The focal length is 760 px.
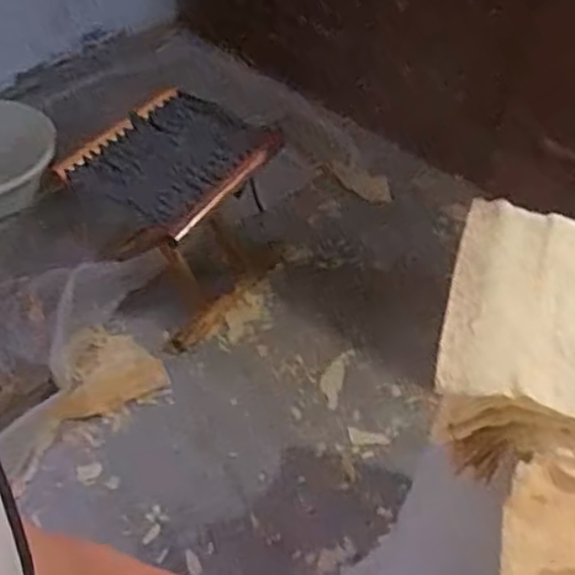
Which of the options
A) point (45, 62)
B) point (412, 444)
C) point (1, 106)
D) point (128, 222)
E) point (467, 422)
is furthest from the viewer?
point (45, 62)

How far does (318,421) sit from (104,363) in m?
0.390

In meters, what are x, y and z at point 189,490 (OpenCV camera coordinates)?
(-0.152, 0.315, 1.169)

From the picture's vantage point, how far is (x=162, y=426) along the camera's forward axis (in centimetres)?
125.0

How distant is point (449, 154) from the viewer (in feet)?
5.244

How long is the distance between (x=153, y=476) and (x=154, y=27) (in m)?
1.065

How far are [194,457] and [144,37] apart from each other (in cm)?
104.5

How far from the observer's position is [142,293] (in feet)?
4.540

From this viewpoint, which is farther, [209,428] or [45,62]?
[45,62]

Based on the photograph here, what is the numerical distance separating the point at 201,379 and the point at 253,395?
96mm

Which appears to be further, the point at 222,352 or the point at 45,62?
the point at 45,62

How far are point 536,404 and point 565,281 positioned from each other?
146 mm

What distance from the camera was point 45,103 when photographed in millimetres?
2027

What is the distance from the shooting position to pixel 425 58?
1371 millimetres

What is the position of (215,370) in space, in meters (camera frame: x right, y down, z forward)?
(-0.129, 0.148, 1.344)

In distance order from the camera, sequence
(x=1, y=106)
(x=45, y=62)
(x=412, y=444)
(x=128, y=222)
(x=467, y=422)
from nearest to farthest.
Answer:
1. (x=467, y=422)
2. (x=412, y=444)
3. (x=128, y=222)
4. (x=1, y=106)
5. (x=45, y=62)

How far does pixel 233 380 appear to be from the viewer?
1337mm

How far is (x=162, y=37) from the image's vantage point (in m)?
1.758

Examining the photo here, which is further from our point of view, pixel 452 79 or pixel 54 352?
pixel 452 79

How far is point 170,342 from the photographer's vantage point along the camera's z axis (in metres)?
1.350

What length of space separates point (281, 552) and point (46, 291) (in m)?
0.608

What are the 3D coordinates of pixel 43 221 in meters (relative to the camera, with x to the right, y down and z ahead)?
(-0.468, -0.127, 1.433)

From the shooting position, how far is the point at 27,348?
4.219 feet
